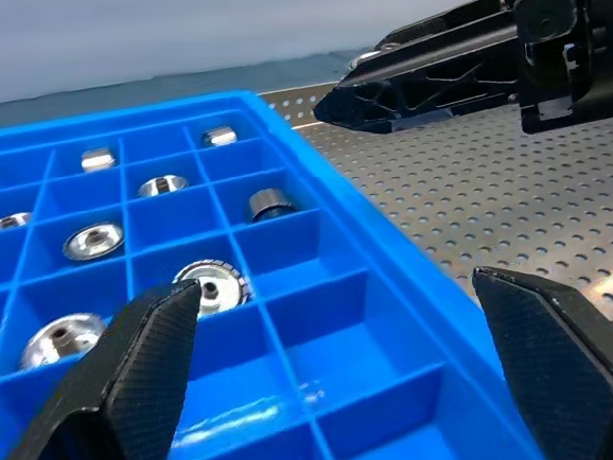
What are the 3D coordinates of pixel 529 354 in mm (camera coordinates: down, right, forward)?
(24, 44, 82)

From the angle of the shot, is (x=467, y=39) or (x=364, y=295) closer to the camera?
(x=467, y=39)

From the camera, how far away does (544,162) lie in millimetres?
356

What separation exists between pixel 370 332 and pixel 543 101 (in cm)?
11.7

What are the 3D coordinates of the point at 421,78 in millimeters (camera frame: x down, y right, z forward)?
(-51, 39, 141)

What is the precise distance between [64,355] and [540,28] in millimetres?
195

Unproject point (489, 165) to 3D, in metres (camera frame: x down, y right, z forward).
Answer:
(-0.054, 0.154, 0.353)

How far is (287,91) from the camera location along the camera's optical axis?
1.487 ft

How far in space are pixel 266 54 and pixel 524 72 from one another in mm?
426

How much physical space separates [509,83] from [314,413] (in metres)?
0.121

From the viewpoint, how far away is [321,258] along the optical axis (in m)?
0.237

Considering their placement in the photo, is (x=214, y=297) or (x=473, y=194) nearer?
(x=214, y=297)

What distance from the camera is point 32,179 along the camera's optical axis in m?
0.274

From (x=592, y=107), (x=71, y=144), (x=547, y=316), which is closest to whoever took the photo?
(x=547, y=316)

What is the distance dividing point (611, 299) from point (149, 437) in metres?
0.258

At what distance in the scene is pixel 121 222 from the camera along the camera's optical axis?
8.85 inches

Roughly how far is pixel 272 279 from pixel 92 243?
0.094m

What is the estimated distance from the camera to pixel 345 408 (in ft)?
0.430

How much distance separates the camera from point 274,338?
153 mm

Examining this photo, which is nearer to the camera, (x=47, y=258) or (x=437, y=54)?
(x=437, y=54)

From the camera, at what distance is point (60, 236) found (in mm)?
215

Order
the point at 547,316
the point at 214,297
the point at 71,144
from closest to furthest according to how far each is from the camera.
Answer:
1. the point at 547,316
2. the point at 214,297
3. the point at 71,144

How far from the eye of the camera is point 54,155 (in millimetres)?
269
